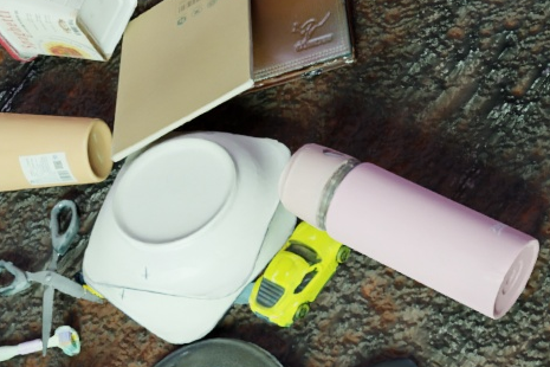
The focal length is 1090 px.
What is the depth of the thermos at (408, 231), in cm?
83.2
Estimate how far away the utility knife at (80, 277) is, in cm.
93.3
